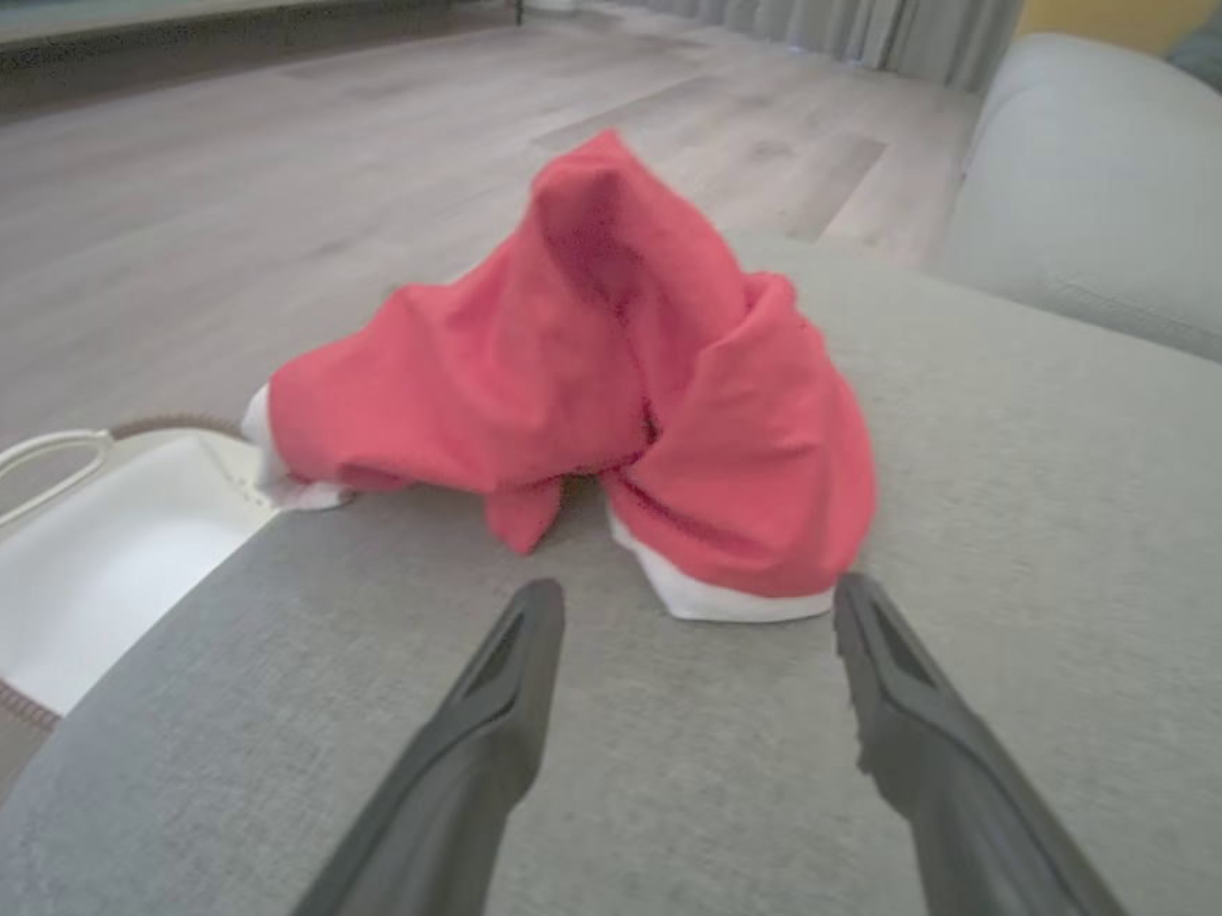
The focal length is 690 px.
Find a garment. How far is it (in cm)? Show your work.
Location: (616, 361)
Edge pixels: (536, 543), (666, 188)
Span in the image = √((666 - 536)² + (543 - 188)²) = 378 px
Physical span ≈ 10.2 cm
Depth = focal length × physical span / span in the image = 690 × 10.2 / 378 = 18.6 cm
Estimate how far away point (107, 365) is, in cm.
79.8
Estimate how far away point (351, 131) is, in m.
1.479
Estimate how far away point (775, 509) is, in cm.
17.7
